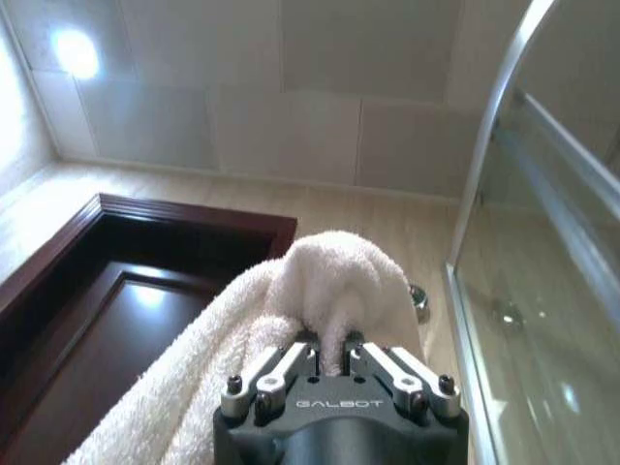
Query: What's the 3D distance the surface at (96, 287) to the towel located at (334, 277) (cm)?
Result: 118.2 cm
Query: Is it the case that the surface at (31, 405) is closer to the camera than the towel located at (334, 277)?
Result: no
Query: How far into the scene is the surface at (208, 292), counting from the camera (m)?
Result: 1.104 m
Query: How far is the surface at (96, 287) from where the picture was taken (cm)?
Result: 110.0 cm
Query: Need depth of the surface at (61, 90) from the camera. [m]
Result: 1.334 m
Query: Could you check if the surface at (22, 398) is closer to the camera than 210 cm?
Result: yes
